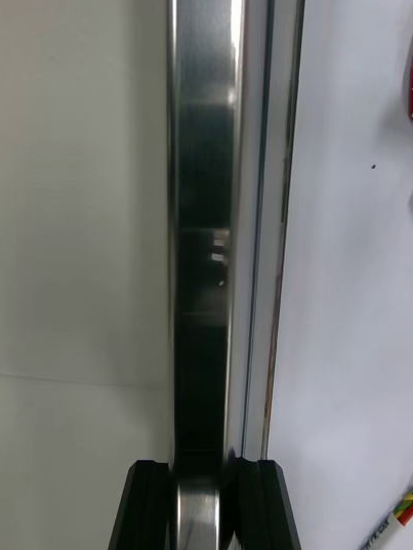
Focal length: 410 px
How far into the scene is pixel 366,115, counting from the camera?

8.5 centimeters

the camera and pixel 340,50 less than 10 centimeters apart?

yep

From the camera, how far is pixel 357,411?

10.9 centimeters

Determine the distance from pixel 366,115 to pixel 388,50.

1.3 centimeters

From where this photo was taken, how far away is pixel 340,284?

9.7 centimeters

